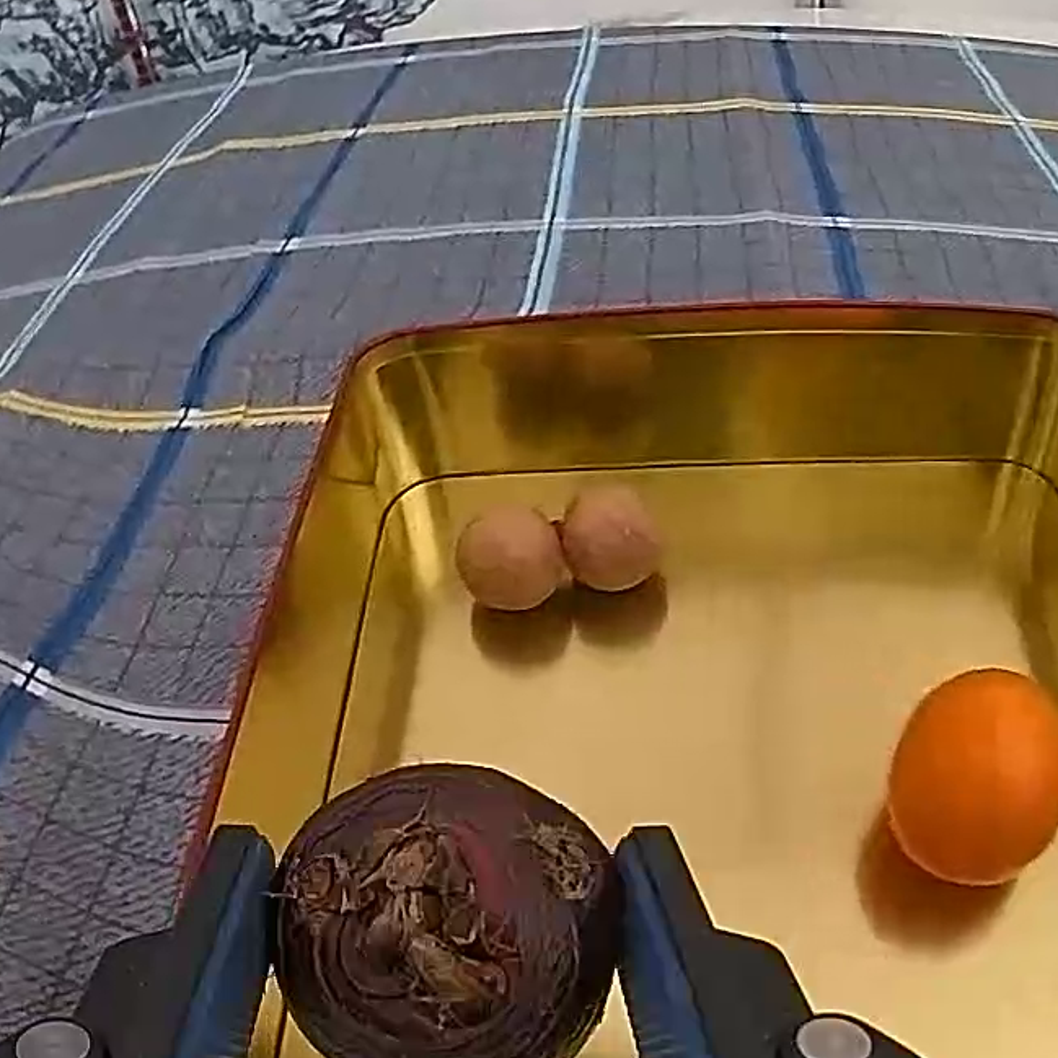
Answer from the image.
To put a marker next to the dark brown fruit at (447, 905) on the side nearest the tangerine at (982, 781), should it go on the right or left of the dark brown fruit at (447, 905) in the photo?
right
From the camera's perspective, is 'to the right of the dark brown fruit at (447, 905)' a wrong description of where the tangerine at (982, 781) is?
no
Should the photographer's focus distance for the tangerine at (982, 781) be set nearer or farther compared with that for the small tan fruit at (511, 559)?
nearer
